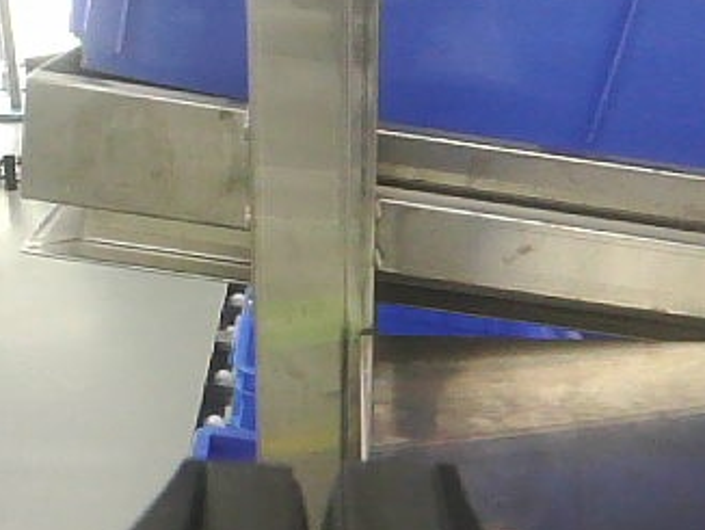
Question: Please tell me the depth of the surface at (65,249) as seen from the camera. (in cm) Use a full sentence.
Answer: From the viewpoint of this photo, the surface at (65,249) is 59.8 cm away.

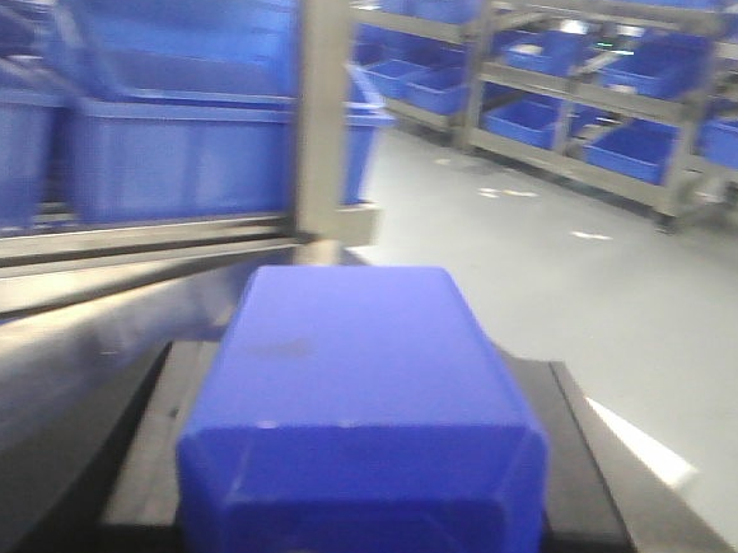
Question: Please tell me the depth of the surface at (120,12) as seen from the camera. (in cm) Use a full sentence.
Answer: From the viewpoint of this photo, the surface at (120,12) is 85.1 cm away.

